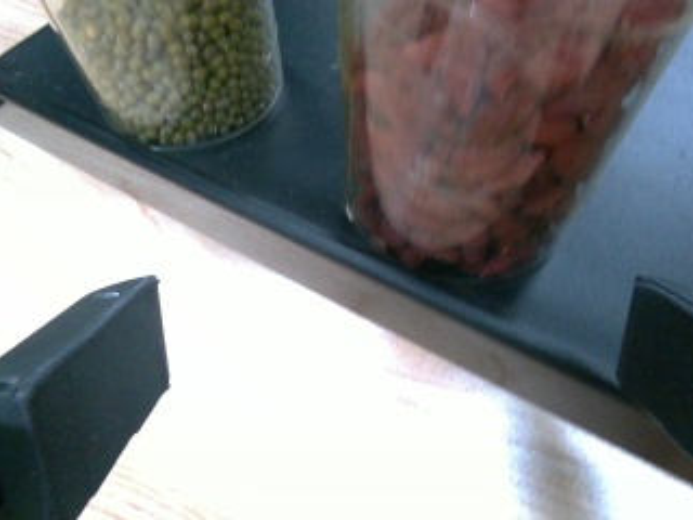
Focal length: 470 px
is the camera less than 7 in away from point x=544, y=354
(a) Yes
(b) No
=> a
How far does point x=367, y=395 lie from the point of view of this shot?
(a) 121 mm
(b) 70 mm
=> a
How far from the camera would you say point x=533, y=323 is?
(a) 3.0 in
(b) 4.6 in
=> b
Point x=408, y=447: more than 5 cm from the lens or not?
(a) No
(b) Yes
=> b
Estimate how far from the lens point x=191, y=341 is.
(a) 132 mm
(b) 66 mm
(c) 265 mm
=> a
